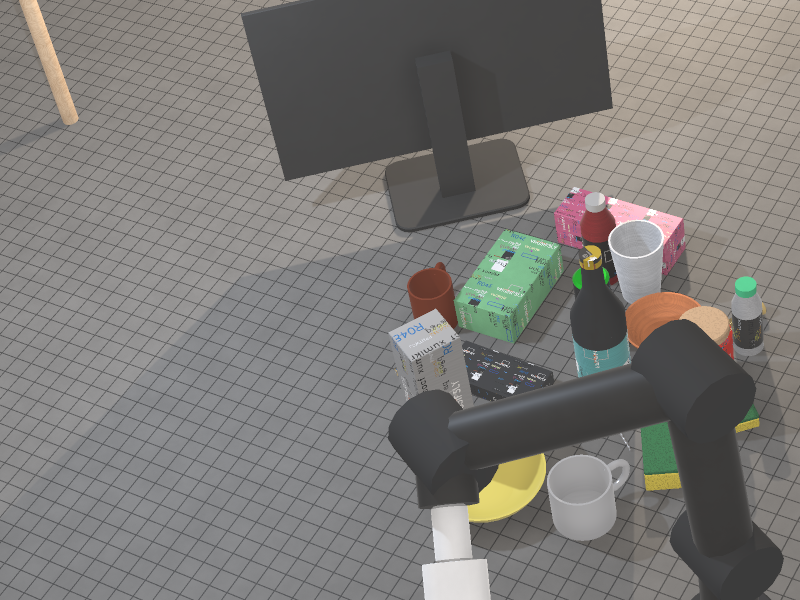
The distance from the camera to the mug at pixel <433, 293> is 3.0 m.
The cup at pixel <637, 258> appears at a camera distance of 2.9 m.
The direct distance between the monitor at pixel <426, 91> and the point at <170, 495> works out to 0.7 m.
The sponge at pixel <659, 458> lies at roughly 2.7 m from the camera.
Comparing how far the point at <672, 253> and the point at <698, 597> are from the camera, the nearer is the point at <698, 597>.
